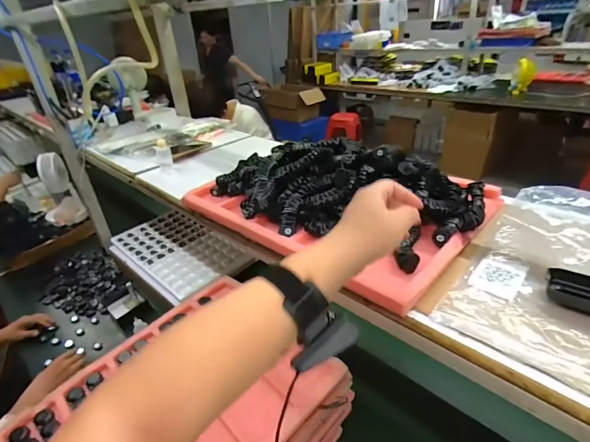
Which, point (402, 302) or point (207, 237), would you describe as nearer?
point (402, 302)

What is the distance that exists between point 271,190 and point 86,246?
110.6 centimetres

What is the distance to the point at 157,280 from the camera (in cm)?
109.1

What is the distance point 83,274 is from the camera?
123.1cm

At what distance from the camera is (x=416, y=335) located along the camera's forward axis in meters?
0.442

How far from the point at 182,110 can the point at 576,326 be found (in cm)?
127.9

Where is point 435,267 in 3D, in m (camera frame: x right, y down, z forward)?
(0.185, 0.061, 0.470)

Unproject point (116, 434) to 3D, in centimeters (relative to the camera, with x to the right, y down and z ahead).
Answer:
(-10.9, 13.1, 21.2)

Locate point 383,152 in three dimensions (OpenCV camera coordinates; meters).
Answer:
(0.155, -0.120, 0.619)

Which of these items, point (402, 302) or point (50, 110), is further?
point (50, 110)

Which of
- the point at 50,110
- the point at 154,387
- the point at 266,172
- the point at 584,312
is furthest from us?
the point at 50,110

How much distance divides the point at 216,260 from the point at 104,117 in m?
0.594

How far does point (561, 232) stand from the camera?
0.544 m

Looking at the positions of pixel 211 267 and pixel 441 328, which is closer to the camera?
pixel 441 328

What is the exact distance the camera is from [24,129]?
184.9 centimetres

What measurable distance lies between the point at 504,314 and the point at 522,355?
66 millimetres

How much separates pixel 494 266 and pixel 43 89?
114.5 centimetres

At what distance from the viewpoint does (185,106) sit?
130.3 cm

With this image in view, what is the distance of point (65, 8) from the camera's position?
60.9cm

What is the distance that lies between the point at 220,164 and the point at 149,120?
42.6 cm

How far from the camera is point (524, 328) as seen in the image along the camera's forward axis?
0.403m

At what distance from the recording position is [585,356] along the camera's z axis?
0.354 m

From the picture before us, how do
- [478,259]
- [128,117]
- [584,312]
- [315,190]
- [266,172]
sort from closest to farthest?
[584,312] → [478,259] → [315,190] → [266,172] → [128,117]
